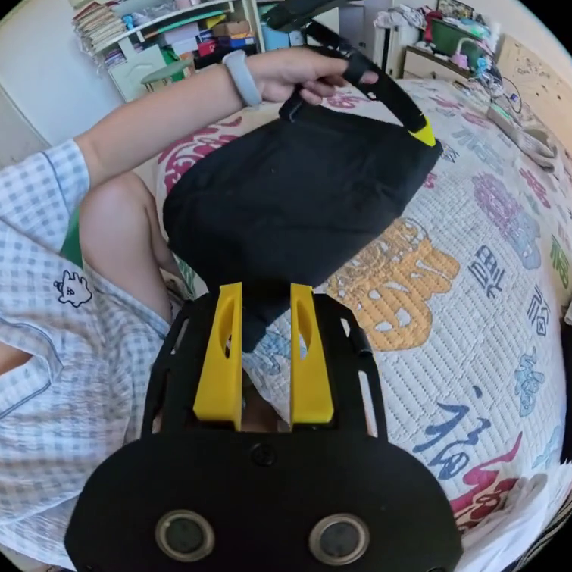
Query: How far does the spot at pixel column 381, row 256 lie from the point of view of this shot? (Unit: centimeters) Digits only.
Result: 22.8
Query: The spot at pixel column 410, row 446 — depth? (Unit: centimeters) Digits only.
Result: 15.3
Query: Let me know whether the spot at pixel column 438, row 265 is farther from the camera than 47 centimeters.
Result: No
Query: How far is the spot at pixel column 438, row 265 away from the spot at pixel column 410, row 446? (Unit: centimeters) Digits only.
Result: 19.8
